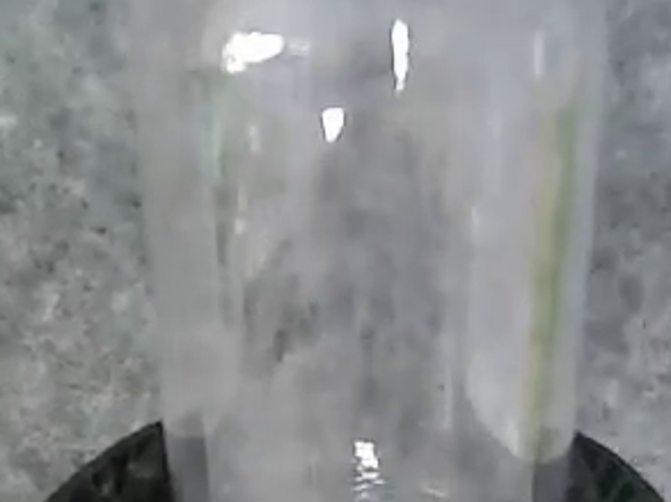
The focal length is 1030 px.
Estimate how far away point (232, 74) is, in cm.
12.0
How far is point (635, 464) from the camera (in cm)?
14.7
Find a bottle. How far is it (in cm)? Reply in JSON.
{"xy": [372, 21], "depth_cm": 11.9}
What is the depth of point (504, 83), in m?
0.124
